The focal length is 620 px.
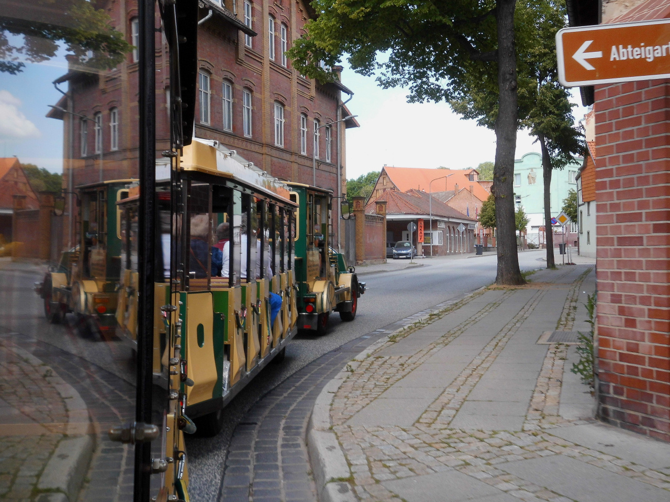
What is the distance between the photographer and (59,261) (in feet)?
3.63

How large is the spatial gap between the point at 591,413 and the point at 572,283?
625 inches

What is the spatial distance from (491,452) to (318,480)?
3.66ft

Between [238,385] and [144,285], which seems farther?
[238,385]

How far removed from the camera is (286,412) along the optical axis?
18.6 feet

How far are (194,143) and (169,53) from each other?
86.3 inches

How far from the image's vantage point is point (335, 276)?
11539 mm

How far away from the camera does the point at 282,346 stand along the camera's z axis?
7.12 metres

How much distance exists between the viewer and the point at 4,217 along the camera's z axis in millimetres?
950

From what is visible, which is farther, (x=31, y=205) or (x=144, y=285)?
(x=144, y=285)

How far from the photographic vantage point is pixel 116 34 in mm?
1299

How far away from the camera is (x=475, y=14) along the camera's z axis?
59.9 ft

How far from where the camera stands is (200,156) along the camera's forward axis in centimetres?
416

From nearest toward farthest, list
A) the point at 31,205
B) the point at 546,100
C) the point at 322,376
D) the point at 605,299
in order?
the point at 31,205 → the point at 605,299 → the point at 322,376 → the point at 546,100

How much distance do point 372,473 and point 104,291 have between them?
2738mm

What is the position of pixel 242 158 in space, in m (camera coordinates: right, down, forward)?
(-0.81, -0.81, 5.38)

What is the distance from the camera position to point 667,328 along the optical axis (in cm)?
407

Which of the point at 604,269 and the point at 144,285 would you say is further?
the point at 604,269

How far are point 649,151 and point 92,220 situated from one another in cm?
395

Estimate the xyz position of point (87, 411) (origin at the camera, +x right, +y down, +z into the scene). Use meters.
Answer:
(-0.49, 0.32, 1.23)

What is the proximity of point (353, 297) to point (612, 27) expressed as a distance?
9225 millimetres

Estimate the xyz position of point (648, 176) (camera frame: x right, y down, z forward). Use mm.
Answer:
(2105, -501, 4160)

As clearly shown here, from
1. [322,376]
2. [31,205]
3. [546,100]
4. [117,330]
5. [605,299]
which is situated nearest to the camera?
[31,205]
